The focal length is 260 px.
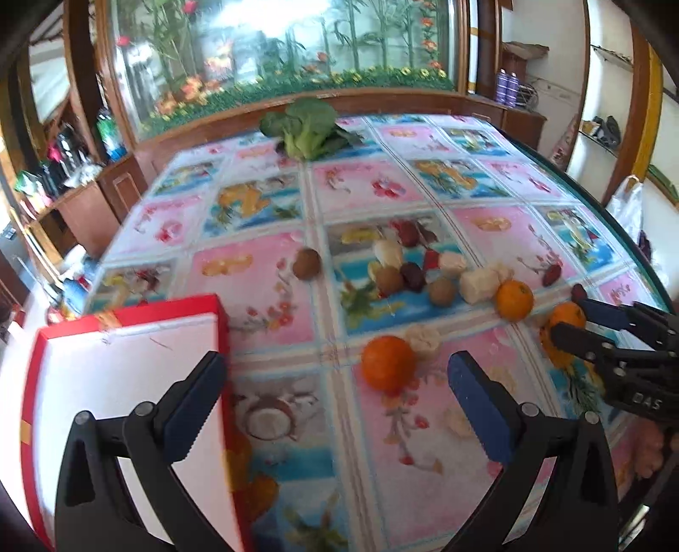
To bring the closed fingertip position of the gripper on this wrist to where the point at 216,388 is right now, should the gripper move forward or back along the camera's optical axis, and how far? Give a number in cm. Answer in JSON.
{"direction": "back", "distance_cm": 3.5}

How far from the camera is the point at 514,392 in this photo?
5.32 inches

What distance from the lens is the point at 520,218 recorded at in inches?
10.09

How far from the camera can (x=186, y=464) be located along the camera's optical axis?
0.366 ft

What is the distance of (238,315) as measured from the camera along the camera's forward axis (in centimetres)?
19.7

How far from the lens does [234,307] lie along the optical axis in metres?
0.202

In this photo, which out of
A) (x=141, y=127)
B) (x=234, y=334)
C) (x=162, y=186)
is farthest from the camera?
(x=141, y=127)

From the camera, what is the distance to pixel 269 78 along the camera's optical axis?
3.030 feet

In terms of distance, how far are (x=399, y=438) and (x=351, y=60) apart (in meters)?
1.399

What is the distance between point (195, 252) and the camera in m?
0.252

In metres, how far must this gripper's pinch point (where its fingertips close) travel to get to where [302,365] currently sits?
0.047

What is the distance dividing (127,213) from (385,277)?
1.462 metres

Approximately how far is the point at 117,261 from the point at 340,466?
335 mm

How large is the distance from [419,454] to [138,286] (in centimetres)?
29.6

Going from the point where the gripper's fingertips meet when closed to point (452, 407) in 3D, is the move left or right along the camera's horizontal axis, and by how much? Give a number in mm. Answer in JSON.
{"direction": "right", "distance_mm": 72}

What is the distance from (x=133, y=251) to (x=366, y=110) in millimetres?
1168

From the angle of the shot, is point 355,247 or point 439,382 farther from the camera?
point 355,247

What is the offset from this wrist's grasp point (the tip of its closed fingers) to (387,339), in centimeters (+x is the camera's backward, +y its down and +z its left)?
(-1.3, -0.1, -2.9)

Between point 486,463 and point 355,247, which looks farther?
point 355,247

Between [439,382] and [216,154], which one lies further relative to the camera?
[216,154]

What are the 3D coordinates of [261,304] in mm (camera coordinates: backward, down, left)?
(-202, 20, 60)

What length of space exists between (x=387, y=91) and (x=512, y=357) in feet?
4.148

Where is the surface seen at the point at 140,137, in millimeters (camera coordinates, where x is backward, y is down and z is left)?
(-892, -719, 992)

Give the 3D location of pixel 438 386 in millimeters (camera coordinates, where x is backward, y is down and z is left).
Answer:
(-148, 68, -65)

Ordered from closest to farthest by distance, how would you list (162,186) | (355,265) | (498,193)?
(355,265), (498,193), (162,186)

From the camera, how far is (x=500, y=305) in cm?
17.0

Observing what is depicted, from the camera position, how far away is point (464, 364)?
9.1cm
